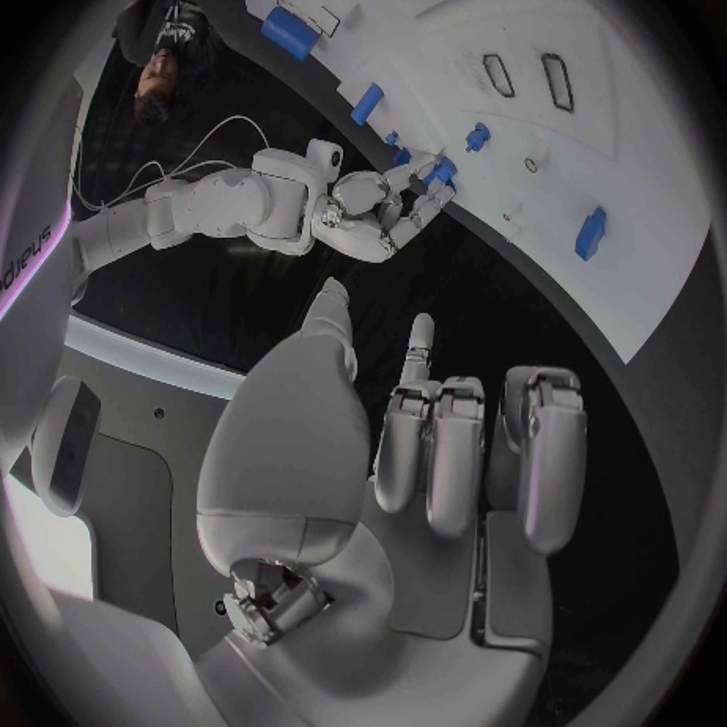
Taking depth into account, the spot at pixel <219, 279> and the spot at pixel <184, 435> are 84.7 cm apart.
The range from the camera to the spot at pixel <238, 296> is 110.9 cm.
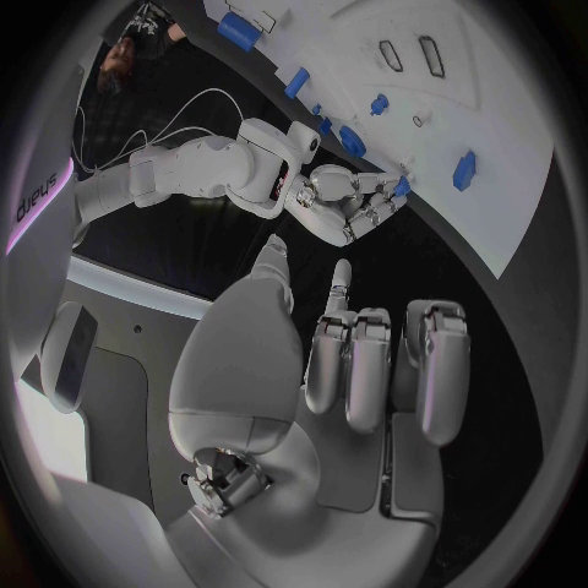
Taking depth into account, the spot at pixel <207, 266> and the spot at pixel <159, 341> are 68.6 cm apart.
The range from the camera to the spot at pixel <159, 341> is 113.0 cm.
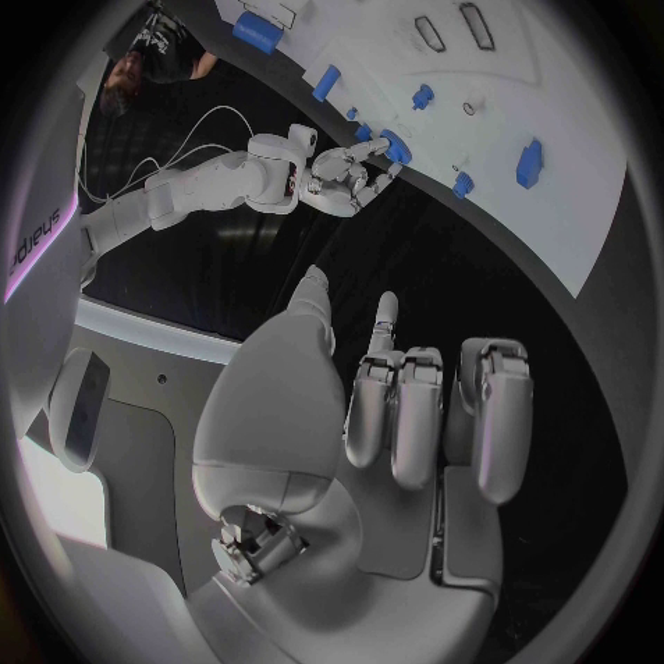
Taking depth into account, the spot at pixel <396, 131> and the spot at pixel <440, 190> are 11.8 cm apart.
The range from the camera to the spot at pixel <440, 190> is 26.6 cm.
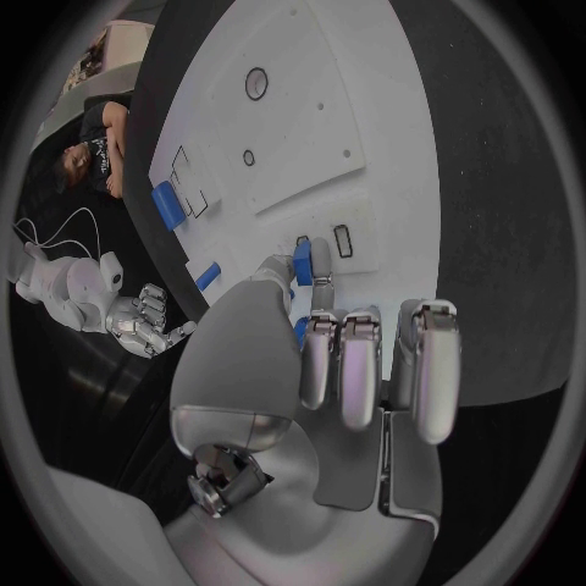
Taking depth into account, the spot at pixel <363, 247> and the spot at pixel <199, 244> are 25.5 cm apart.
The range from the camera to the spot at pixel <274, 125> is 10.4 cm.
